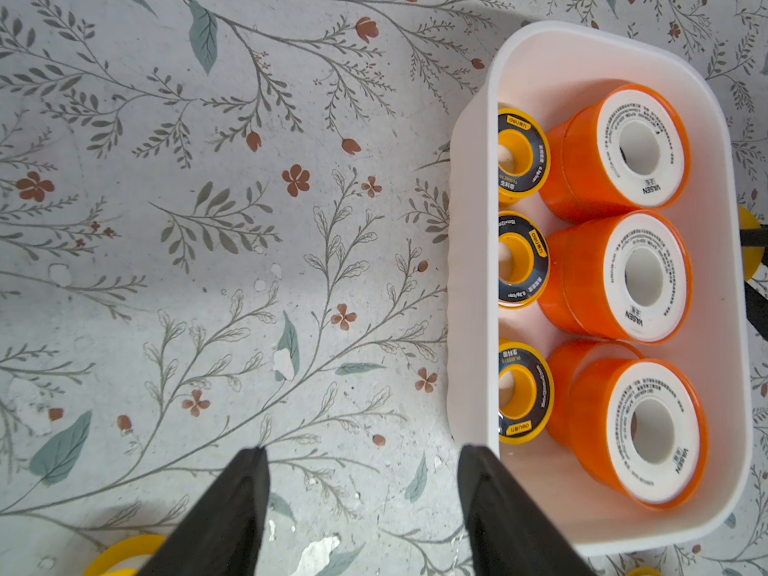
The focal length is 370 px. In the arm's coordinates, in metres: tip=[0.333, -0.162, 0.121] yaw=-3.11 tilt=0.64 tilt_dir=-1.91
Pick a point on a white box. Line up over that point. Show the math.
White box: at (558, 66)
Where the gripper would land: (320, 380)
Error right in the image ≈ 0.134 m
Error up in the image ≈ 0.170 m
Image right, in the arm's axes = (cos(yaw), sin(yaw)) = (cos(-3.11), sin(-3.11)) = (-1.000, -0.032)
Image up, in the arm's axes = (-sin(yaw), cos(yaw)) = (0.032, -1.000)
Move = error right × image right + error up × image up = 0.134 × (-1.000, -0.032) + 0.170 × (0.032, -1.000) = (-0.129, -0.174) m
New position = tip + move = (0.333, -0.162) + (-0.129, -0.174) = (0.204, -0.336) m
Length of the move = √((-0.129)² + (-0.174)²) = 0.217 m
Lined up already (within 0.02 m)? 0.217 ≥ 0.02, so no
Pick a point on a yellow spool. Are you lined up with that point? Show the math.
Yellow spool: at (522, 138)
Where the gripper would land: (320, 380)
Error right in the image ≈ 0.118 m
Error up in the image ≈ 0.133 m
Image right, in the arm's axes = (cos(yaw), sin(yaw)) = (cos(-3.11), sin(-3.11)) = (-1.000, -0.032)
Image up, in the arm's axes = (-sin(yaw), cos(yaw)) = (0.032, -1.000)
Move = error right × image right + error up × image up = 0.118 × (-1.000, -0.032) + 0.133 × (0.032, -1.000) = (-0.114, -0.137) m
New position = tip + move = (0.333, -0.162) + (-0.114, -0.137) = (0.219, -0.299) m
Length of the move = √((-0.114)² + (-0.137)²) = 0.178 m
Lined up (within 0.02 m)? 0.178 ≥ 0.02, so no
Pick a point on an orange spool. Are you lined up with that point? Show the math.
Orange spool: at (621, 146)
Where the gripper would land: (320, 380)
Error right in the image ≈ 0.183 m
Error up in the image ≈ 0.130 m
Image right, in the arm's axes = (cos(yaw), sin(yaw)) = (cos(-3.11), sin(-3.11)) = (-1.000, -0.032)
Image up, in the arm's axes = (-sin(yaw), cos(yaw)) = (0.032, -1.000)
Move = error right × image right + error up × image up = 0.183 × (-1.000, -0.032) + 0.130 × (0.032, -1.000) = (-0.179, -0.136) m
New position = tip + move = (0.333, -0.162) + (-0.179, -0.136) = (0.154, -0.298) m
Length of the move = √((-0.179)² + (-0.136)²) = 0.225 m
Lined up (within 0.02 m)? 0.225 ≥ 0.02, so no
